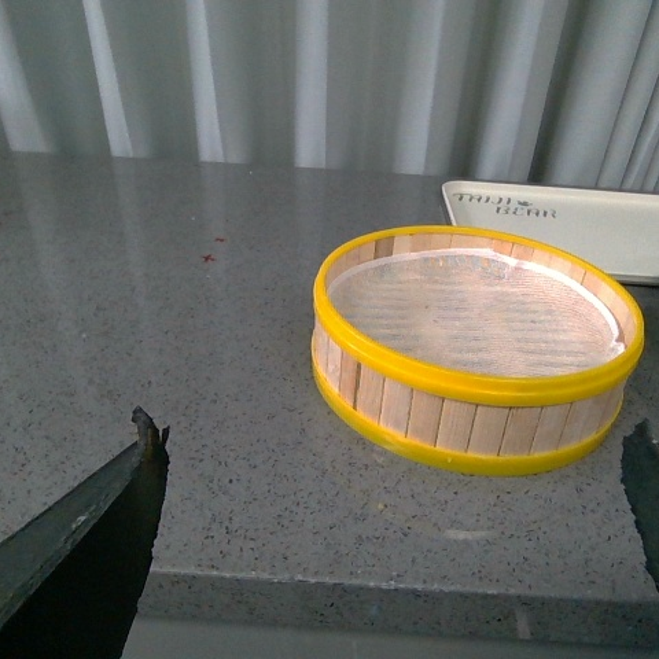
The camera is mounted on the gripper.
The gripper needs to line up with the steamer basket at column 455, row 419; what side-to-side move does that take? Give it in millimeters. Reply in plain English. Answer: Taken left-right from the claw, the steamer basket is located 54 mm right.
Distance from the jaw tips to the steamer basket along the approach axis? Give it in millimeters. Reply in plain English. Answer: Measured along the approach axis, the fingertips are short of the steamer basket by 159 mm.
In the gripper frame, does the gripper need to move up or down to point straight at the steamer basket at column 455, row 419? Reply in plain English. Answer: To aim directly at the steamer basket at column 455, row 419, the end effector must shift, in its own frame, down.
